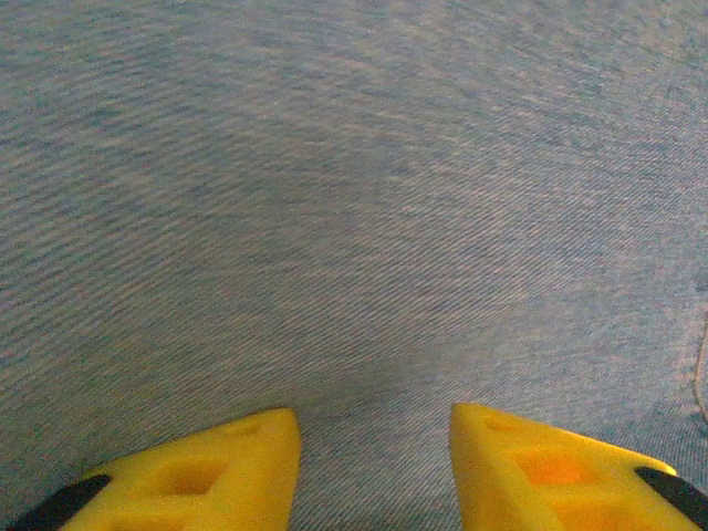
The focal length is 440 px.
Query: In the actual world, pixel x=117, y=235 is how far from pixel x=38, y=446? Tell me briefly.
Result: From pixel x=117, y=235 to pixel x=38, y=446 it is 3.8 centimetres.
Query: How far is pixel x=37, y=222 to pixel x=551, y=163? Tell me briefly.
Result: The straight-line distance between pixel x=37, y=222 and pixel x=551, y=163 is 12.0 centimetres.
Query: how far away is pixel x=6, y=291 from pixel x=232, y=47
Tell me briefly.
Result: The distance from pixel x=232, y=47 to pixel x=6, y=291 is 5.7 centimetres.
